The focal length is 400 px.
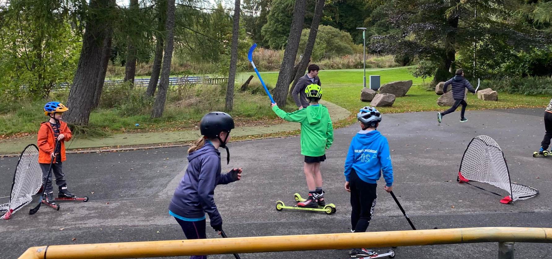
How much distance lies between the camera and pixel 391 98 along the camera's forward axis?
59.7 ft

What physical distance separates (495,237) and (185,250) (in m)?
1.69

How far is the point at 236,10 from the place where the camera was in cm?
1603

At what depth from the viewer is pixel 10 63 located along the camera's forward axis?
56.4 feet

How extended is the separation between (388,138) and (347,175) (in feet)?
23.9

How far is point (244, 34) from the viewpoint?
28855 millimetres

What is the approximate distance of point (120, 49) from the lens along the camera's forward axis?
14.9 m

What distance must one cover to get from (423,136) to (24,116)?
14514mm

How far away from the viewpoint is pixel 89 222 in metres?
5.73

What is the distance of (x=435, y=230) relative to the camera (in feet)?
7.19

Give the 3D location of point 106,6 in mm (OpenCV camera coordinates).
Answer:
(-5027, -3644, 11949)

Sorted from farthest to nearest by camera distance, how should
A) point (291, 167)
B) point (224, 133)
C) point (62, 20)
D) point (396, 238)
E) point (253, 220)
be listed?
point (62, 20) → point (291, 167) → point (253, 220) → point (224, 133) → point (396, 238)

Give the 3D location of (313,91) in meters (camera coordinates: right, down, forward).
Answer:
(0.52, -0.52, 5.51)

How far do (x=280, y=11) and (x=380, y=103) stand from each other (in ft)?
132

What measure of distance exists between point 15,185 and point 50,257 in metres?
4.94

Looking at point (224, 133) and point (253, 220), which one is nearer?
point (224, 133)

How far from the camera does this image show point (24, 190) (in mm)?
6608

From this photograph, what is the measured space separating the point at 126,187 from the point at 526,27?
1048 inches

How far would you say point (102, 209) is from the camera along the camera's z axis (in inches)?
247

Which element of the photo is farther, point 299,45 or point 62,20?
point 299,45

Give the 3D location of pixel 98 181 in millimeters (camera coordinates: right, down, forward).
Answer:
(-3456, 1013, 7871)

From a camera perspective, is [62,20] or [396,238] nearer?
[396,238]

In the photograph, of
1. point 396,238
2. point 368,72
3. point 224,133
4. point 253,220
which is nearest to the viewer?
point 396,238
